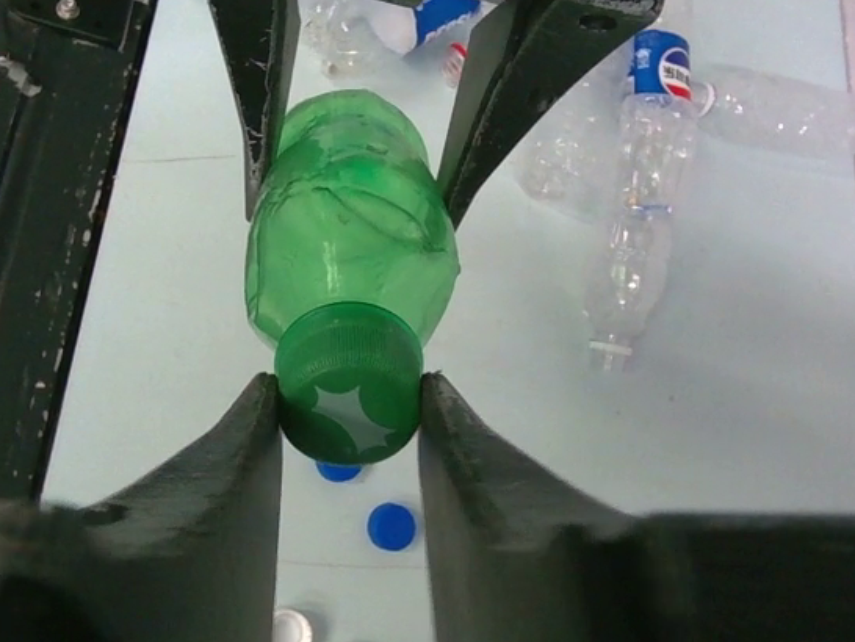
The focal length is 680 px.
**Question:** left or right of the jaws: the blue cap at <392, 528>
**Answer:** right

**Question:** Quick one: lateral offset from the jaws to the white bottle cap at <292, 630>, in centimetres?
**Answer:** 3.8 to the left

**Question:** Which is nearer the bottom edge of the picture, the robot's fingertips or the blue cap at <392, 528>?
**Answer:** the blue cap at <392, 528>

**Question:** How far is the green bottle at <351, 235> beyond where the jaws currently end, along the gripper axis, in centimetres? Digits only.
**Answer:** 3.2

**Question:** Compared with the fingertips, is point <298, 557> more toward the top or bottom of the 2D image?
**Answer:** bottom

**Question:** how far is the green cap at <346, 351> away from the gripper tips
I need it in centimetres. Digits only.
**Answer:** 2.2

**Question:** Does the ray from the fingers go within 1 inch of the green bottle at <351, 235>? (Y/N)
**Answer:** Y

